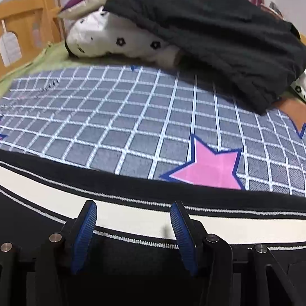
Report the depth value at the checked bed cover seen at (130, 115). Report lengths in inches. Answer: Approx. 11.2 in.
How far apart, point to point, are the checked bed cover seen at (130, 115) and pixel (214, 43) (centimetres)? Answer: Approx. 23.2 cm.
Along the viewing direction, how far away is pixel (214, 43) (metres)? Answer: Approx. 0.286 m.
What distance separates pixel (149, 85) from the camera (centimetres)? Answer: Approx. 35.1 cm.
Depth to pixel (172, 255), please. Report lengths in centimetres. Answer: Approx. 13.2 cm.
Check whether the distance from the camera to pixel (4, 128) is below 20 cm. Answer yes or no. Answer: No.
